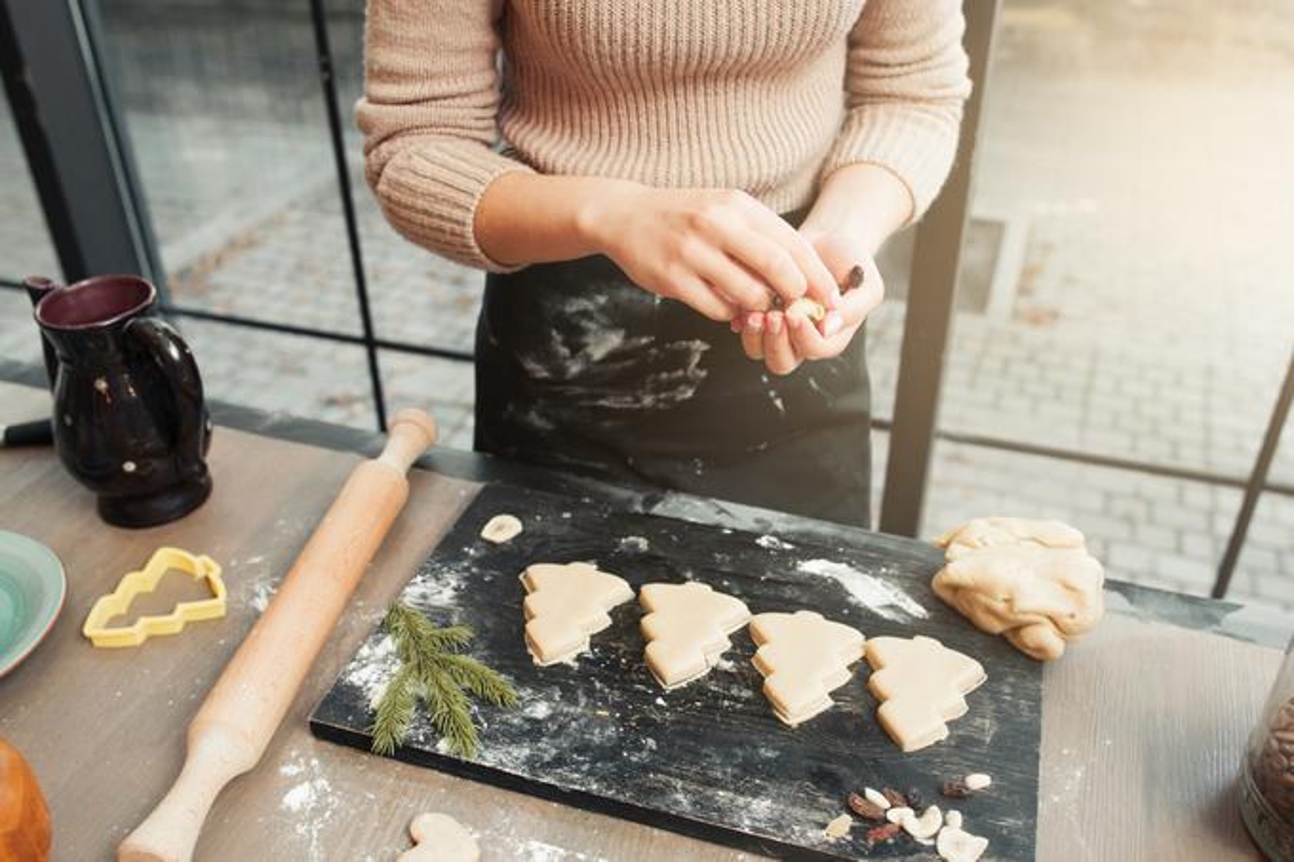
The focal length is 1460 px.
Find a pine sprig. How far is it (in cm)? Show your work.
Position in the image: (434, 684)
Endpoints: (408, 606), (463, 756)
Size in pixels = √((463 − 408)² + (756 − 606)²) = 160 px
Actual size ≈ 10.8 cm
Distance = focal length × actual size / size in pixels = 1460 × 10.8 / 160 = 98.6 cm
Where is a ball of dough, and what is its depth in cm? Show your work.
Position in the image: (1022, 581)
Endpoints: (937, 543), (1100, 613)
Size in pixels = √((1100 − 937)² + (613 − 543)²) = 177 px
Actual size ≈ 12.4 cm
Distance = focal length × actual size / size in pixels = 1460 × 12.4 / 177 = 102.3 cm
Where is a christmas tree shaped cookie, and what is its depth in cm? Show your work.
Position in the image: (920, 687)
Endpoints: (902, 638), (937, 741)
Size in pixels = √((937 − 902)² + (741 − 638)²) = 109 px
Actual size ≈ 7.2 cm
Distance = focal length × actual size / size in pixels = 1460 × 7.2 / 109 = 96.4 cm
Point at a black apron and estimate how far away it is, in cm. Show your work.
Position in the image: (663, 398)
Endpoints: (476, 333), (868, 463)
Size in pixels = √((868 − 476)² + (463 − 333)²) = 413 px
Actual size ≈ 35.8 cm
Distance = focal length × actual size / size in pixels = 1460 × 35.8 / 413 = 126.6 cm
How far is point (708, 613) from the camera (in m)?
1.026
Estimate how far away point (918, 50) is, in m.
1.209
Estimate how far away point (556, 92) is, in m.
1.178
